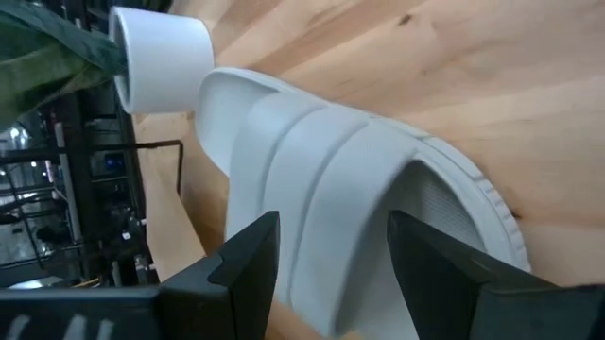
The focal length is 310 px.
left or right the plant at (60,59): Left.
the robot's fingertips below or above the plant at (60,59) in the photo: Below.
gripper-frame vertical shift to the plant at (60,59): Up by 5.3 cm.
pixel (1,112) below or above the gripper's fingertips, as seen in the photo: Above.
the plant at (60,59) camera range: 23.8 cm.
